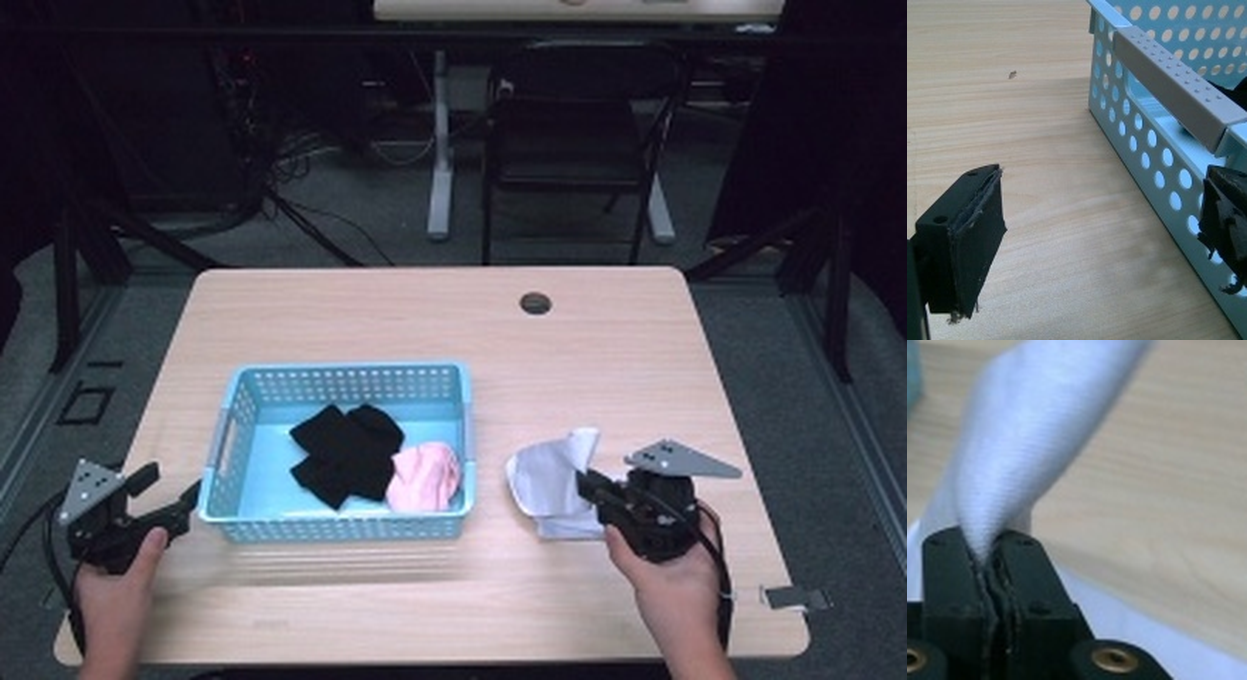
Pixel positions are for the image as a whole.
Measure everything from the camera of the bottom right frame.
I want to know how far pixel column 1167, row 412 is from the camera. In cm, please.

Estimated at 31.7cm.

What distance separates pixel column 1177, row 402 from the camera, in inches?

Depth: 12.7in.

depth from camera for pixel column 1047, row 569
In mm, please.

94mm from the camera.

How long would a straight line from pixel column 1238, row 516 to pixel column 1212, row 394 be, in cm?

They're about 8.4cm apart.

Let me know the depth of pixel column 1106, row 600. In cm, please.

That's 23.9cm.

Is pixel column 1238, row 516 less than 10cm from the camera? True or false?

false

